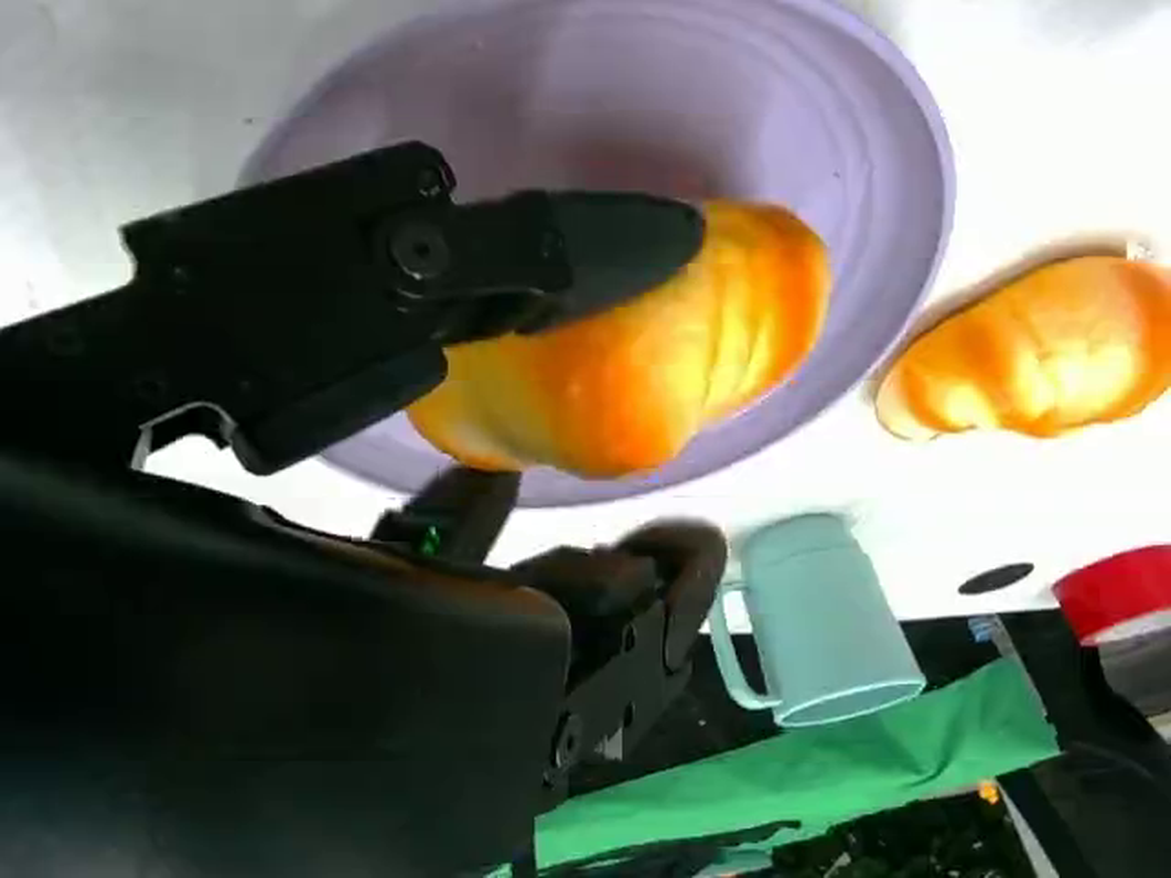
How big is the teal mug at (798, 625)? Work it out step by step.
True size ~ 11.3 cm
Endpoints: (755, 531), (842, 719)
Size in pixels = sqrt((842 - 755)**2 + (719 - 531)**2) = 207 px
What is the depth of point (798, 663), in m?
0.359
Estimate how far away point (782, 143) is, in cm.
18.6
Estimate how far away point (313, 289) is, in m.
0.073
